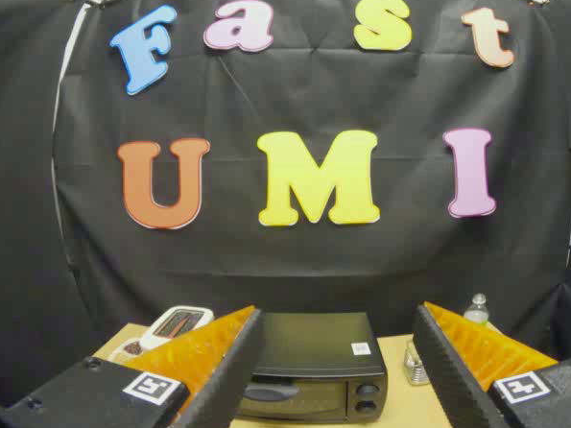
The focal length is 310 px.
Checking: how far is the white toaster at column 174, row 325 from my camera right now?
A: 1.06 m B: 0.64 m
B
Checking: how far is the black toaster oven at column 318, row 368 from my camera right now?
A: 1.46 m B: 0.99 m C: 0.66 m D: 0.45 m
D
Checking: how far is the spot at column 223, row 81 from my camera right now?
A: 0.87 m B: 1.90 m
A
